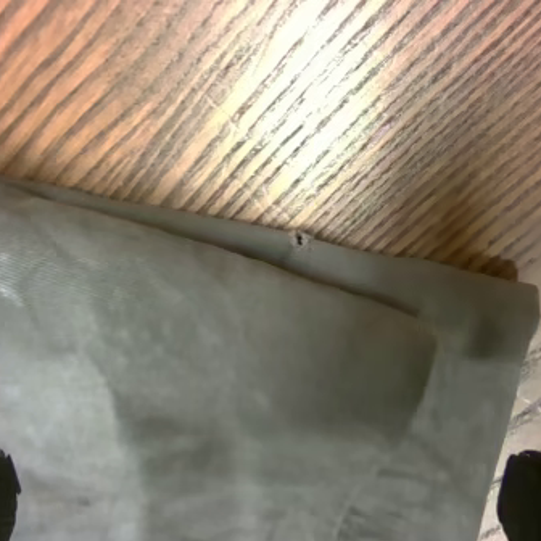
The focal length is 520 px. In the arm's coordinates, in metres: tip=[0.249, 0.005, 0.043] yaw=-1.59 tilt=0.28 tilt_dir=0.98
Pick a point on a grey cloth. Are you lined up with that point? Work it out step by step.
Grey cloth: at (235, 380)
Going straight down, the gripper lands at: (302, 367)
Gap right in the image ≈ -0.019 m
Gap up in the image ≈ -0.006 m
Image right, in the arm's axes = (cos(yaw), sin(yaw)) = (cos(-1.59), sin(-1.59)) = (-0.019, -1.000)
Image up, in the arm's axes = (-sin(yaw), cos(yaw)) = (1.000, -0.019)
Move = gap right * image right + gap up * image up = -0.019 * (-0.019, -1.000) + (-0.006) * (1.000, -0.019) = (-0.006, 0.019) m
New position = tip + move = (0.249, 0.005) + (-0.006, 0.019) = (0.243, 0.024) m
Length of the move = sqrt((-0.006)^2 + 0.019^2) = 0.01992 m
Lined up (within 0.02 m)? 0.01992 < 0.02, so yes
